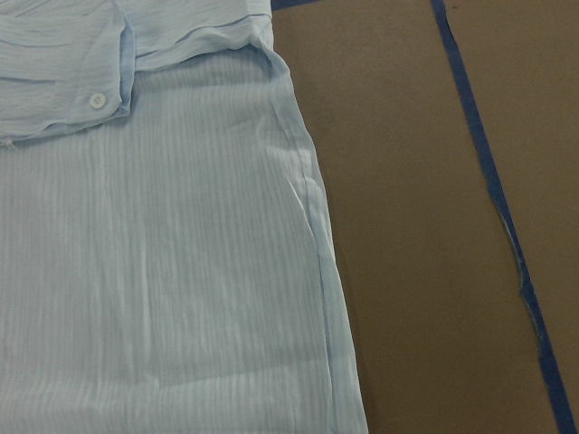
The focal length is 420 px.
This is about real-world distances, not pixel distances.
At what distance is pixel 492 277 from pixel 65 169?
311mm

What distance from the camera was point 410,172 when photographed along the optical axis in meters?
0.29

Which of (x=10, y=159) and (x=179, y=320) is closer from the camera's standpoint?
(x=179, y=320)

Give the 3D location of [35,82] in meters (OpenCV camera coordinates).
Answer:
(-0.207, -0.108, 0.339)

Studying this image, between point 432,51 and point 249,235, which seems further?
point 432,51

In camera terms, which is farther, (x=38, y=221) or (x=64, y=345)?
(x=38, y=221)

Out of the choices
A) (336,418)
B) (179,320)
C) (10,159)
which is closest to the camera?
(336,418)

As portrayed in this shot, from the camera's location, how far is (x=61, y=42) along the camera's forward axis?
1.147 feet

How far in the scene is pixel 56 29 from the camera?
1.169 feet

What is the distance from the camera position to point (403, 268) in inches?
10.64

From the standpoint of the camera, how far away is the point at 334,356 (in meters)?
0.26

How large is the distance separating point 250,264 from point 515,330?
170 millimetres

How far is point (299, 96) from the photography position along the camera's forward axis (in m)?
0.31

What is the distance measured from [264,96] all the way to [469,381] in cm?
23.4

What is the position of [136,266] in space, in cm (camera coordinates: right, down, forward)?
(-10.7, 3.5, 29.0)

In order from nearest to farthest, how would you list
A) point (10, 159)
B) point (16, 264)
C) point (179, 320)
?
point (179, 320) → point (16, 264) → point (10, 159)

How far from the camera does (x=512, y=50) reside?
30.4 centimetres

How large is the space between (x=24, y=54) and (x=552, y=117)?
41.3 cm

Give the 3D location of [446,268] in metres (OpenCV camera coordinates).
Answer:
(0.100, 0.034, 0.267)

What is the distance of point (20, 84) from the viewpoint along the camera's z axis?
1.116 ft

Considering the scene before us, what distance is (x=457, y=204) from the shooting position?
0.911 ft

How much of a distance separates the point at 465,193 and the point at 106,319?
0.26 metres

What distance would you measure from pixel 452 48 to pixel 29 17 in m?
0.36
